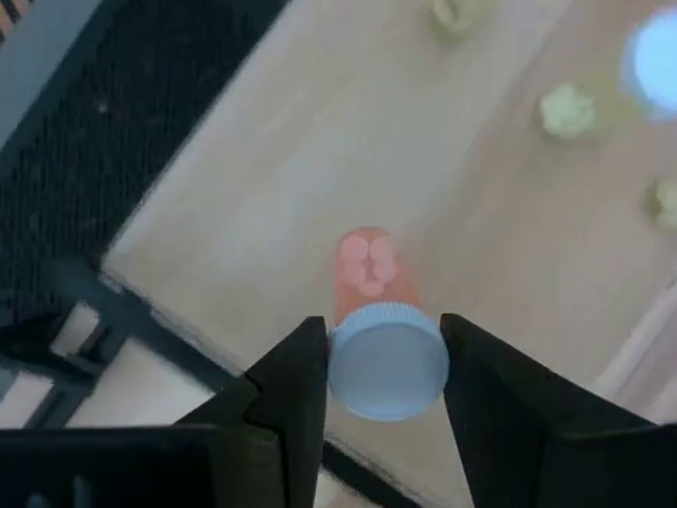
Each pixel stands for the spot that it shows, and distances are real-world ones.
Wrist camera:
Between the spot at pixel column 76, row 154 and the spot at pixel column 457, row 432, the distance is 63.3 cm.
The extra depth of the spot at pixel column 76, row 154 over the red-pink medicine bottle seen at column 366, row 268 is 46.1 cm.
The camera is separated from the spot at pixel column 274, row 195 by 18.2 cm.
